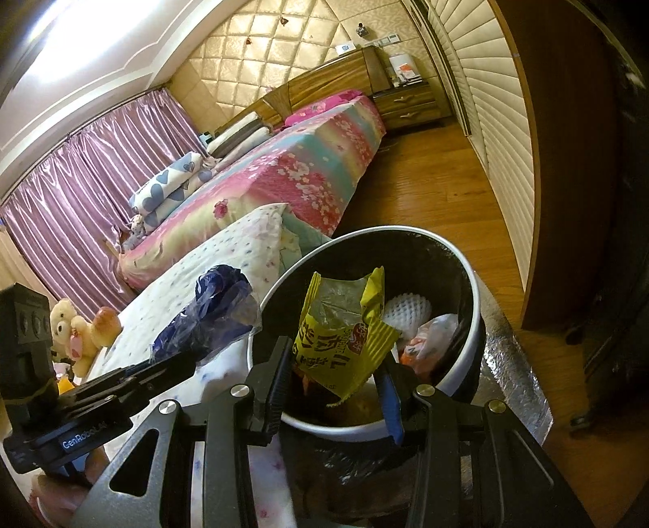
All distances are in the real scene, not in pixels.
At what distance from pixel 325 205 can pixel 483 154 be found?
2.522 ft

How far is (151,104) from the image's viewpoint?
1820mm

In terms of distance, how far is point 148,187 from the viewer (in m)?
1.32

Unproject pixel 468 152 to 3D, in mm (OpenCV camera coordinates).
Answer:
(816, -750, 1162)

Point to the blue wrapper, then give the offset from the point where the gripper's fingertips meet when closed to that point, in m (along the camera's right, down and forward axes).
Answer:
[211, 313], offset (-0.086, -0.012, 0.036)

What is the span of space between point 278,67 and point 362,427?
2777 millimetres

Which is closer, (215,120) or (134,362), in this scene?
(134,362)

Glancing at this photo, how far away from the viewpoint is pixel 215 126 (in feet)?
7.85

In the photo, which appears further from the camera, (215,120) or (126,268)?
(215,120)

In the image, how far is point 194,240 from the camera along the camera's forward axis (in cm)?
77.1

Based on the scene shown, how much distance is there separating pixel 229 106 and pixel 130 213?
63.04 inches

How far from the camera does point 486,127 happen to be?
0.64 meters

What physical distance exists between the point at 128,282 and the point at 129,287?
341 mm

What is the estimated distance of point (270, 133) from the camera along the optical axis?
5.453ft

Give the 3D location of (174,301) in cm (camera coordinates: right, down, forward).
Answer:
(-23.0, 3.2, 31.8)

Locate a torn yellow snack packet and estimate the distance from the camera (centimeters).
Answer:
(341, 333), 9.4 centimeters

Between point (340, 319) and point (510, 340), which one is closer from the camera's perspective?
point (340, 319)

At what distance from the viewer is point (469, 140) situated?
1187mm

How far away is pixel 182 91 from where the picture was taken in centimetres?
204.3
